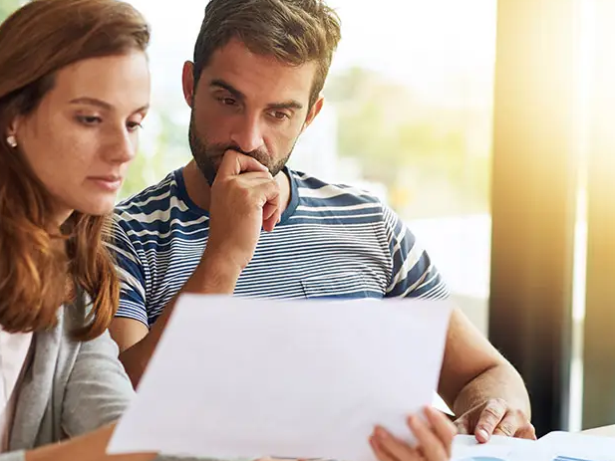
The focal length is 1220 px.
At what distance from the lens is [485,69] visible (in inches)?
103

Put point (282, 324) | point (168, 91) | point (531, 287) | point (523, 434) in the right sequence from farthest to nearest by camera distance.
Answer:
point (168, 91) → point (531, 287) → point (523, 434) → point (282, 324)

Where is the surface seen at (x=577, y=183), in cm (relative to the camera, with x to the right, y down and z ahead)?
(53, -9, 241)

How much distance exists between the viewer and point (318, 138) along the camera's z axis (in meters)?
3.14

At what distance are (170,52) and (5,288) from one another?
2.33 meters

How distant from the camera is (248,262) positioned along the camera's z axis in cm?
186

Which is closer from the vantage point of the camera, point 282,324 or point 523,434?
point 282,324

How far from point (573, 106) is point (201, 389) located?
1466 mm

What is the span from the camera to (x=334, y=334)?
109cm

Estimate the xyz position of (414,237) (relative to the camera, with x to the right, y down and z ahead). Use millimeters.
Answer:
(184, 12, 2114)

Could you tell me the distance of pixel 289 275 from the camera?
77.3 inches

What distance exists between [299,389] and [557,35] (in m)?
1.42

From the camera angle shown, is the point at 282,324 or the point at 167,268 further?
the point at 167,268

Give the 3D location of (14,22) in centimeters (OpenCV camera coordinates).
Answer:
(-33, -23, 135)

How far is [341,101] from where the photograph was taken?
3.02 metres

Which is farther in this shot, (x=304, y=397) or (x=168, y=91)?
(x=168, y=91)

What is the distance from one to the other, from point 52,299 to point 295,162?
185cm

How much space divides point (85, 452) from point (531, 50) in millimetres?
1485

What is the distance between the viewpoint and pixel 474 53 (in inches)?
104

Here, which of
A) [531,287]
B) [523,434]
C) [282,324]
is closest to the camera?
[282,324]

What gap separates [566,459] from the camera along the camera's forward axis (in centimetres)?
147

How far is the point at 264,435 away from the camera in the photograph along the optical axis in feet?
3.73

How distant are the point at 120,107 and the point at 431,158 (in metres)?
1.53
